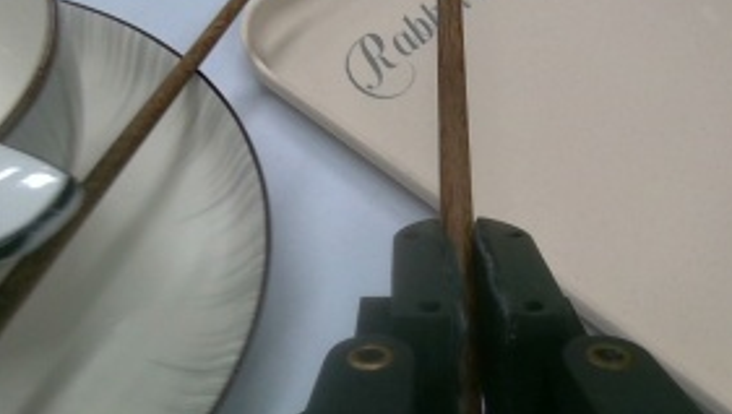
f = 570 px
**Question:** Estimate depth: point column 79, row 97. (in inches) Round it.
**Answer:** ~6 inches

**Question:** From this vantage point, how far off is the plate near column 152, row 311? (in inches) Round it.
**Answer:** ~6 inches

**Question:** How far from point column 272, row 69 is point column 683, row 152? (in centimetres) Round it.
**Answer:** ~18 centimetres

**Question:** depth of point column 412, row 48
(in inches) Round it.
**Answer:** ~10 inches

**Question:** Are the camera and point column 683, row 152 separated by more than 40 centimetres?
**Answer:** No

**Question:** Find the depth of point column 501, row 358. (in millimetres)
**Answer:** ~75 millimetres

